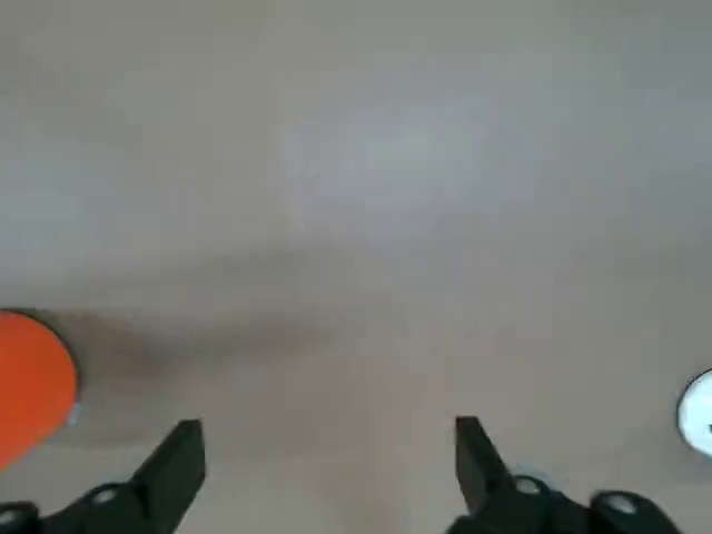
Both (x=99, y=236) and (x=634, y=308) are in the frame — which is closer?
(x=99, y=236)

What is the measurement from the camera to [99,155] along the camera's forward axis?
543 millimetres

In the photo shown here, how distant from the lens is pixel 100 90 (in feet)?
1.746

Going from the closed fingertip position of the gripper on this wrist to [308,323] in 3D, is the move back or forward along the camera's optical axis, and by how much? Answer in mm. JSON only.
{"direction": "forward", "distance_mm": 433}

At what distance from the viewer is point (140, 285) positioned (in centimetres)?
57.0

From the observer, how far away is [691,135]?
573mm

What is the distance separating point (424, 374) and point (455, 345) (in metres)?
0.060

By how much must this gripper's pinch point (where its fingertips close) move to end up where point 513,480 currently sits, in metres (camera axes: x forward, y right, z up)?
(-0.058, 0.044, 0.006)

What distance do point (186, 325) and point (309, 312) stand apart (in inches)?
6.61

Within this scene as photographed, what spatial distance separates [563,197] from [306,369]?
42.1 cm

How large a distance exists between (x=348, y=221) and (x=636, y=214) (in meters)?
0.395

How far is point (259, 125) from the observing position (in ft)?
1.795

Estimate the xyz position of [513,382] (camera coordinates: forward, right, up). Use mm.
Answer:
(614, 223, -162)

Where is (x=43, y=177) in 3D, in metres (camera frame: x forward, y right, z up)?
(0.544, -0.400, 0.117)

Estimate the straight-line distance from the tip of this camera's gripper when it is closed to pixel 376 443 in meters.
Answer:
0.504

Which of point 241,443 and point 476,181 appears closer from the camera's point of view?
point 476,181

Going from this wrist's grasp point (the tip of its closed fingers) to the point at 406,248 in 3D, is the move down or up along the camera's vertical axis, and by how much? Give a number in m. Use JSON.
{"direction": "up", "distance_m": 0.082}

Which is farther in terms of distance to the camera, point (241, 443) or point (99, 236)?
point (241, 443)

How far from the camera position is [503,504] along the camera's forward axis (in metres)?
0.090

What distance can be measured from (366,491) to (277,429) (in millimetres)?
161

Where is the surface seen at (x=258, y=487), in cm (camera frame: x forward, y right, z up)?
(62.1, -14.3, -31.8)

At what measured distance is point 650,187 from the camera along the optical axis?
58.1 centimetres

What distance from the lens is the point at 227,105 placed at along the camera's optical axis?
0.542m

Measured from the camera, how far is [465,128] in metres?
0.559

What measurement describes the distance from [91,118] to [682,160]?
0.776 metres
